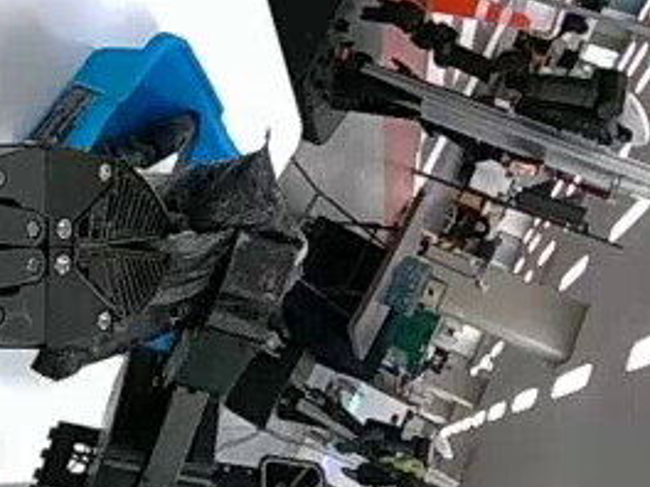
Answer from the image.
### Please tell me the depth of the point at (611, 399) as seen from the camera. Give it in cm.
Roughly 466.0 cm.

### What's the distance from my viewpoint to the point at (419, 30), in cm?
Roughly 182.8 cm.

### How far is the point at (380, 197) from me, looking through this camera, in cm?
Roughly 507.6 cm.

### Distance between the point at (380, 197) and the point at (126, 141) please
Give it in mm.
Roughly 4669 mm.

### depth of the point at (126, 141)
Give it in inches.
Roughly 18.6 in.

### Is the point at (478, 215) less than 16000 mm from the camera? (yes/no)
Yes.

